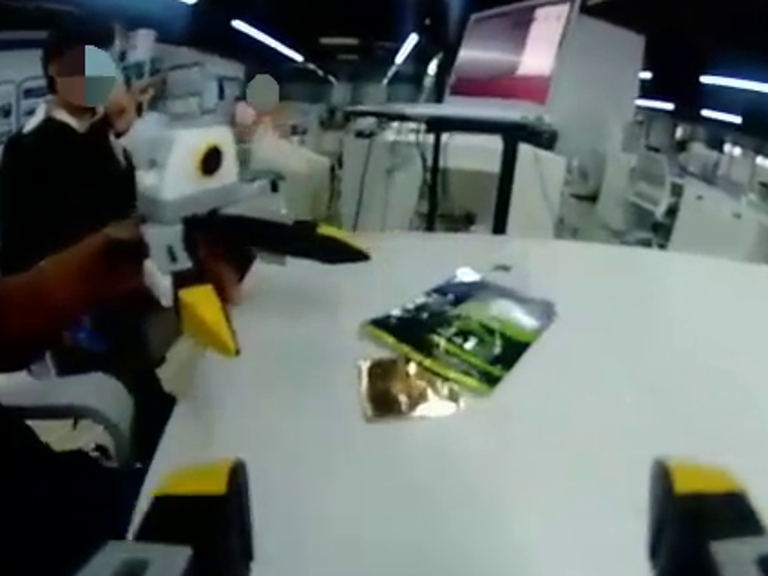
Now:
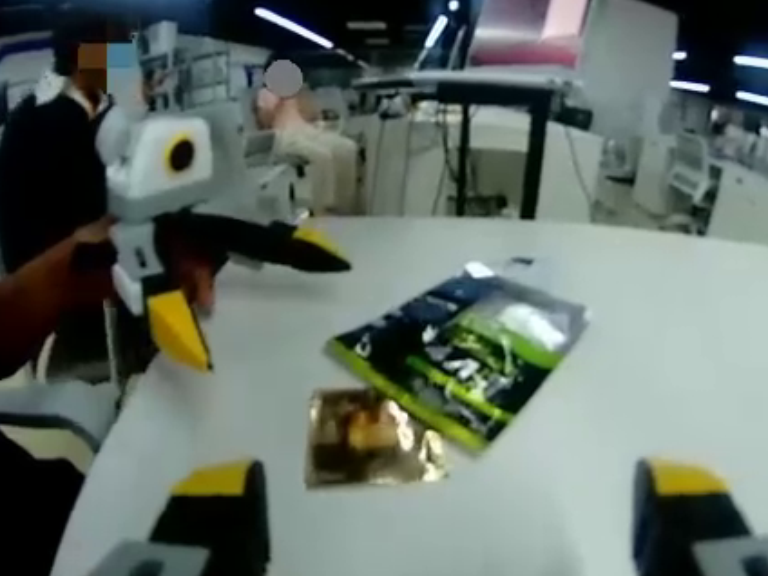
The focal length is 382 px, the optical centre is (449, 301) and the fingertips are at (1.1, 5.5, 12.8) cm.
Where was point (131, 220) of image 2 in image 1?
[161, 219]
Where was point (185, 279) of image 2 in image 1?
[213, 274]
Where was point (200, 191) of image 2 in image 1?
[227, 194]
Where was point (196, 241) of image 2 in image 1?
[220, 240]
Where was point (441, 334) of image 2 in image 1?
[446, 319]
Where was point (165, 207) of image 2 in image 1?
[195, 208]
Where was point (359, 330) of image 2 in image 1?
[382, 317]
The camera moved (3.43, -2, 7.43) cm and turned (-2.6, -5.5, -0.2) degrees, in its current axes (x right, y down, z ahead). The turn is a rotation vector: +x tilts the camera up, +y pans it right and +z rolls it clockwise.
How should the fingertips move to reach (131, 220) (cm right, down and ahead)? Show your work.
Match in image 1: (161, 219)
Lens distortion: too large to triangulate
Depth by eye ≈ 17.6 cm
Right of the camera ≈ -20.4 cm
Down from the camera ≈ -5.2 cm
From the fingertips = (right, down, depth) - fingertips = (-20.4, -5.2, 17.6) - (1.1, 5.5, 12.8) = (-21.5, -10.7, 4.8) cm
Between the fingers? no
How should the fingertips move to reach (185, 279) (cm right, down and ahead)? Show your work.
Match in image 1: (213, 274)
Lens distortion: too large to triangulate
Depth by eye ≈ 22.0 cm
Right of the camera ≈ -18.5 cm
Down from the camera ≈ -1.5 cm
From the fingertips = (right, down, depth) - fingertips = (-18.5, -1.5, 22.0) - (1.1, 5.5, 12.8) = (-19.6, -7.0, 9.2) cm
Between the fingers? no
